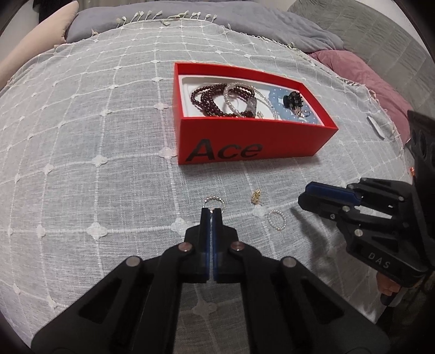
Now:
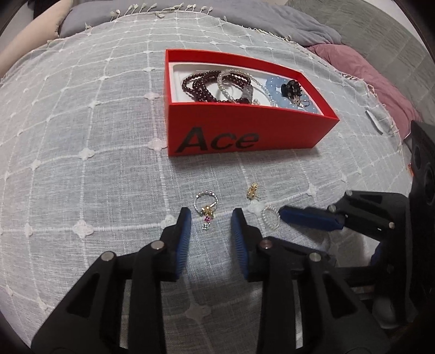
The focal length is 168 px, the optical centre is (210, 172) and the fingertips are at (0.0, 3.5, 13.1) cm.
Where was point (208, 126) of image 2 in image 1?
[215, 138]
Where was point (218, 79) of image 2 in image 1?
[224, 93]
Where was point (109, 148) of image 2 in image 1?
[121, 156]
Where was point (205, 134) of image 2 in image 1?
[213, 145]
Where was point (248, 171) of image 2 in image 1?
[252, 178]
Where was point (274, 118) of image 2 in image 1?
[276, 130]
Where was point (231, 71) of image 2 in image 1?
[236, 84]
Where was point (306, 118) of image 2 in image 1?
[306, 129]
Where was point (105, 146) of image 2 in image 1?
[118, 154]
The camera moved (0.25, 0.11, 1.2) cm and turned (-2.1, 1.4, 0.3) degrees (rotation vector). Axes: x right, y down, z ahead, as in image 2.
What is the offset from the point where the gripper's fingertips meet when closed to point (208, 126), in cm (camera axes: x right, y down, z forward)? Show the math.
In image 1: (215, 138)
Lens distortion: small
With the camera's turn undone = (215, 138) rotated by (2.1, -1.4, -0.3) degrees = (211, 132)
Disparity in y = 132 − 126 = 6 px, too small to triangulate
Depth by eye ≈ 11.5 cm
Right of the camera = (x − centre x) × depth ÷ focal length = (208 − 210) × 11.5 ÷ 168 = -0.1 cm
Down from the camera = (y − centre y) × depth ÷ focal length = (126 − 172) × 11.5 ÷ 168 = -3.1 cm
Offset = (right, down, depth) − fingertips = (-0.1, -3.1, 11.5) − (0.0, 3.5, 13.1) = (-0.1, -6.6, -1.6) cm
Would closing now pinch that exact spot? no
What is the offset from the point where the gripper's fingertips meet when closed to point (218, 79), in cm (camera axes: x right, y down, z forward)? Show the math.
In image 1: (224, 93)
Lens distortion: too large to triangulate
Depth by eye ≈ 13.1 cm
Right of the camera ≈ 0.7 cm
Down from the camera ≈ -8.0 cm
Offset = (right, down, depth) − fingertips = (0.7, -8.0, 13.1) − (0.0, 3.5, 13.1) = (0.7, -11.5, 0.0) cm
Would closing now pinch that exact spot? no
